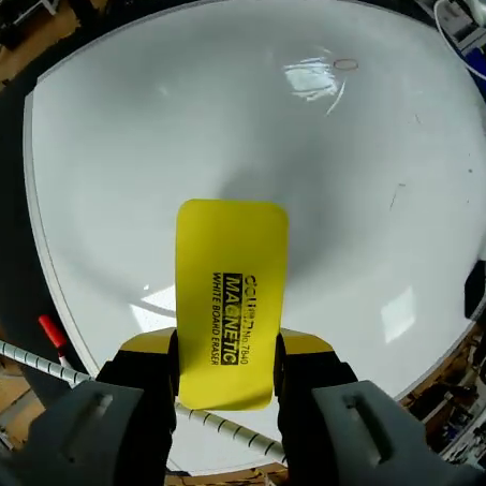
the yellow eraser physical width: 1.7 in
